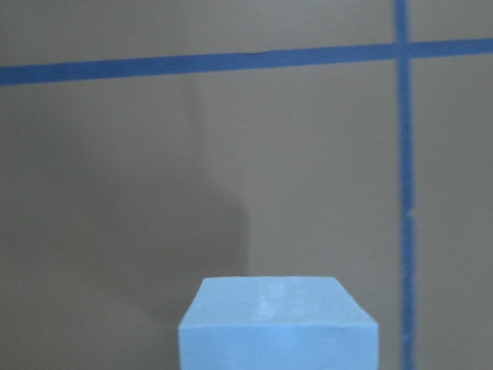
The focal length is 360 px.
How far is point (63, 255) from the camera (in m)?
0.208
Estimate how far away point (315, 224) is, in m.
0.228
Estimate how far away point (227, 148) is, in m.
0.216
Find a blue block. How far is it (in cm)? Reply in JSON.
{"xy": [266, 323], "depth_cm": 12.5}
